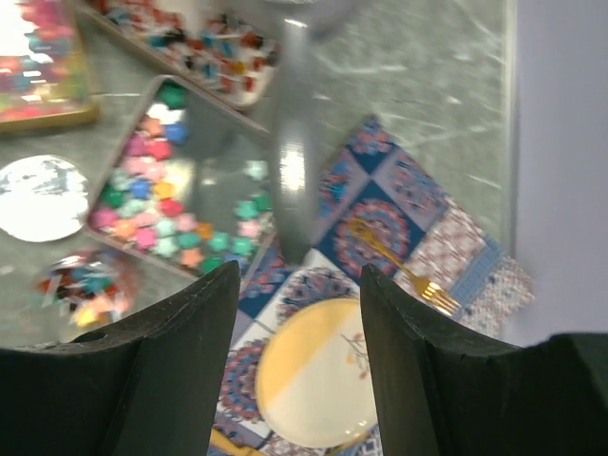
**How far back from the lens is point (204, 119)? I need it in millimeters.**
About 409 millimeters

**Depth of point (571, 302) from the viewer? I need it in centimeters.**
About 50.6 centimeters

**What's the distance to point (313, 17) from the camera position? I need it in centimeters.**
About 13.9 centimeters

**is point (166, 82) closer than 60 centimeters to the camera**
Yes

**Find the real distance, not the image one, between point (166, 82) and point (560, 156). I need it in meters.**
About 0.503 meters

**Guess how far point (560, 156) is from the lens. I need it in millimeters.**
About 503 millimeters

